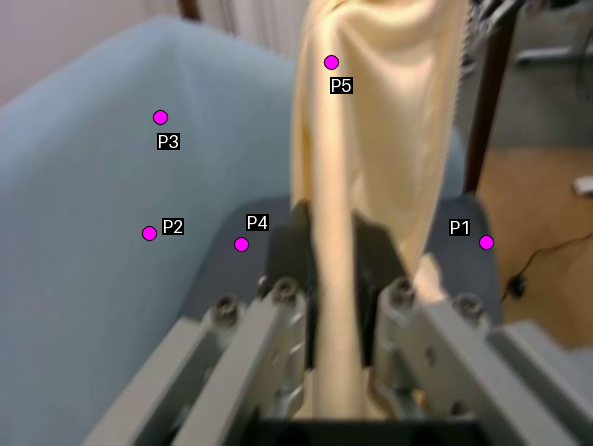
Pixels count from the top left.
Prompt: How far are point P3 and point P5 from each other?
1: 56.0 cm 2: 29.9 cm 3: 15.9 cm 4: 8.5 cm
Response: 1

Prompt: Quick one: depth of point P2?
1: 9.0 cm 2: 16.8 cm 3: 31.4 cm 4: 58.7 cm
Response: 4

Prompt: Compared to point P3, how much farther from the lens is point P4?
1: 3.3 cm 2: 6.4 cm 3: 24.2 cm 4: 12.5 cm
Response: 4

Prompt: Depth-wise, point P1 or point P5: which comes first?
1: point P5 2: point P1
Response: 1

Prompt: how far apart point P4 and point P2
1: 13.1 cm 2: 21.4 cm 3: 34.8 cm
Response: 2

